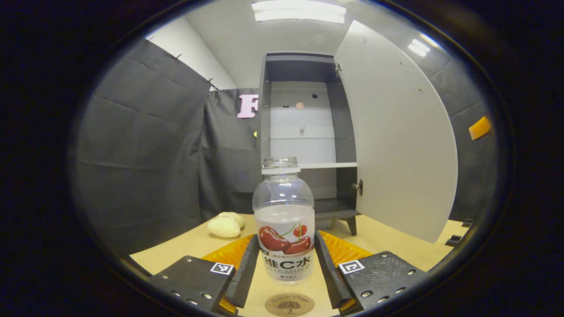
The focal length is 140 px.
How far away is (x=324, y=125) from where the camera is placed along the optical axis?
0.769 meters

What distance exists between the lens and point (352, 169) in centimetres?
50.6

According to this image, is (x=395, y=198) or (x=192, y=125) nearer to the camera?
(x=395, y=198)

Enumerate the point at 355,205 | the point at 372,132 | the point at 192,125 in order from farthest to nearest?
the point at 192,125 > the point at 355,205 > the point at 372,132

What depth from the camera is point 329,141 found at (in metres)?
0.757

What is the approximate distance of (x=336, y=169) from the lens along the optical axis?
686mm

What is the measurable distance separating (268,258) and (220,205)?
110.3 centimetres

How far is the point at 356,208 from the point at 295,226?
0.445 m

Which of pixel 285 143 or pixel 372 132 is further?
pixel 285 143

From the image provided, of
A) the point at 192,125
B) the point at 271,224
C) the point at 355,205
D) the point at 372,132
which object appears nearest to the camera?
the point at 271,224

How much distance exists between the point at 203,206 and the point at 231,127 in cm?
85.8

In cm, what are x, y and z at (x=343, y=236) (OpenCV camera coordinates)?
(25.6, 35.8, 45.8)

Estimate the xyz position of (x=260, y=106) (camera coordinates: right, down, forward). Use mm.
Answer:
(-80, -231, 502)

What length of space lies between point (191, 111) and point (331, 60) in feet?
4.196

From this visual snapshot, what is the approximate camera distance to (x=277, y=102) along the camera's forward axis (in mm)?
791

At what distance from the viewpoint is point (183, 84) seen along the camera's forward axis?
92.5 centimetres

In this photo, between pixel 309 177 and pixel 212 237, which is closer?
pixel 212 237

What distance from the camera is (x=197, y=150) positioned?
115.0cm

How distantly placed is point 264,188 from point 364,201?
1.374ft

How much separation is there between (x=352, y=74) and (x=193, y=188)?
1392 millimetres

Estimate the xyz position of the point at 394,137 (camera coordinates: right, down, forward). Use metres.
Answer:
(0.279, -0.062, 0.262)

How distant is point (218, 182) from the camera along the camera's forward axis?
1075mm

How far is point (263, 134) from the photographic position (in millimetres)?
543
